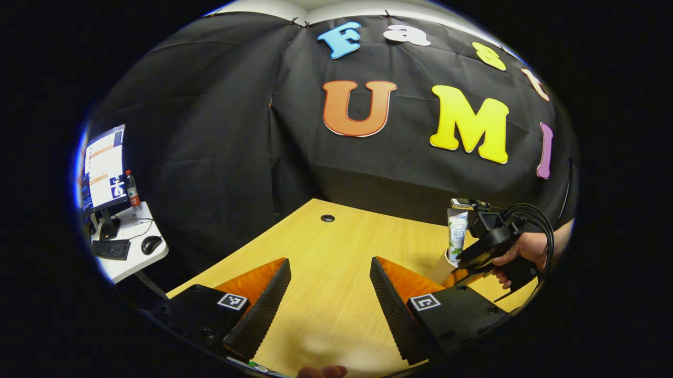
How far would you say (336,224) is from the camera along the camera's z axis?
54.8 cm

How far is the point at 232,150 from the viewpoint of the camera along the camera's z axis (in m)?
0.554

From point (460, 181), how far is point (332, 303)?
23.93 inches

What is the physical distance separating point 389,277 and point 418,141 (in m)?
0.570

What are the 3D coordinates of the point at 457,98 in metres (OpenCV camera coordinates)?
(0.448, -0.404, 0.399)

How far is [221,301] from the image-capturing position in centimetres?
5.6

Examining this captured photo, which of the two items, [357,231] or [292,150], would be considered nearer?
[357,231]

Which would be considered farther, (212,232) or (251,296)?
(212,232)

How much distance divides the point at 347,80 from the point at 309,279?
0.763 m

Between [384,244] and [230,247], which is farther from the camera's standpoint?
[230,247]

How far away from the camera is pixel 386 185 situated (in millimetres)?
619

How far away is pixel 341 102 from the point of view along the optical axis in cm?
56.8

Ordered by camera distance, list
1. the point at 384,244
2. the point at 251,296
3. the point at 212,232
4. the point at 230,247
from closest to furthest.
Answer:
1. the point at 251,296
2. the point at 384,244
3. the point at 212,232
4. the point at 230,247

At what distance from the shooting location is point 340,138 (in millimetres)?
617

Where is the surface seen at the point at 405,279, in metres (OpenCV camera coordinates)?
(0.049, 0.069, 0.099)

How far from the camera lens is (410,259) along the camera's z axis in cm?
40.0

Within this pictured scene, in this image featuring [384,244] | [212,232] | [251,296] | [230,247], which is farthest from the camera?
[230,247]

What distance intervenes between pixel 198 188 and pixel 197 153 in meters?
0.147

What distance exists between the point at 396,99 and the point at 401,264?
61.7cm

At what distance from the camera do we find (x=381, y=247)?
45.1cm

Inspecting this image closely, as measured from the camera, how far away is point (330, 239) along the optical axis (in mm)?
471

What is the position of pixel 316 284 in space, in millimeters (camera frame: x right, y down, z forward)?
(-42, 218, 310)

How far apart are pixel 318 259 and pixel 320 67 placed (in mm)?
823
